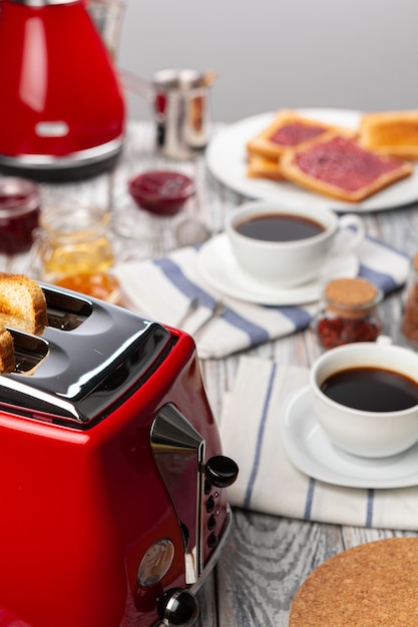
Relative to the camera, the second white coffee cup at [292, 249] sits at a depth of 4.2 feet.
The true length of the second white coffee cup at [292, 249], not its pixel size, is 0.4 feet.
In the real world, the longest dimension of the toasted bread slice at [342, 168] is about 0.5 feet.
